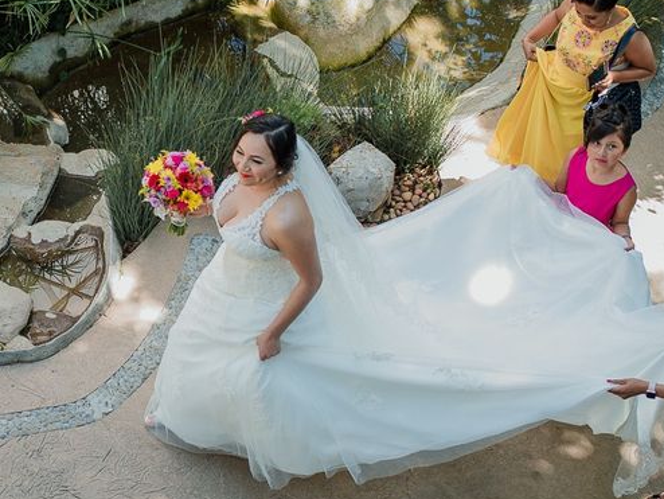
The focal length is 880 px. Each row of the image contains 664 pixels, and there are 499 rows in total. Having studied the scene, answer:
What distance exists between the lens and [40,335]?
14.1 feet

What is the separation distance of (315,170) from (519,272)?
1133 millimetres

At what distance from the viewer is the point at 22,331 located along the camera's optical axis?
4.30 metres

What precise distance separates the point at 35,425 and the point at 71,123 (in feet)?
8.64

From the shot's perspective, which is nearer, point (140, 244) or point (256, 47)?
point (140, 244)

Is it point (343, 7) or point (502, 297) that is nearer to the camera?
point (502, 297)

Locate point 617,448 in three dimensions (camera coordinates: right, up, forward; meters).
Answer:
(1.32, -0.92, 4.03)

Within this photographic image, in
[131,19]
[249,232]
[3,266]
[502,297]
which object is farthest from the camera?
[131,19]

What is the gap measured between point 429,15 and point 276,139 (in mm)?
4759

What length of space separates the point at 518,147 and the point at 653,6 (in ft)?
9.34

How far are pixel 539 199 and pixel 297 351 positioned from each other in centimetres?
143

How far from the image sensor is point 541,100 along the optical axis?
4.61 metres

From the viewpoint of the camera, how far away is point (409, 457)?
3.55 meters

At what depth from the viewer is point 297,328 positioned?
3405mm

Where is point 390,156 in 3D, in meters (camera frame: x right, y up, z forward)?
(0.36, 0.57, 5.38)

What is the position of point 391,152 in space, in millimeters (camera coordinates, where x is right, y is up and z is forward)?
(368, 595, 5364)

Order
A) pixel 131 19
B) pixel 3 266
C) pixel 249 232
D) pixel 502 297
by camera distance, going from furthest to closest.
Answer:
1. pixel 131 19
2. pixel 3 266
3. pixel 502 297
4. pixel 249 232

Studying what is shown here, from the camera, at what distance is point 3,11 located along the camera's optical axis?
5686mm

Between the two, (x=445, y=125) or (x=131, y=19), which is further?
(x=131, y=19)

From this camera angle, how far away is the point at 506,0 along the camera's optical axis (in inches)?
299

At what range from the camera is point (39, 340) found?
14.0ft

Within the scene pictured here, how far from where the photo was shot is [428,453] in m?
3.54

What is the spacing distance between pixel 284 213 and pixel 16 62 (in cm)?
358
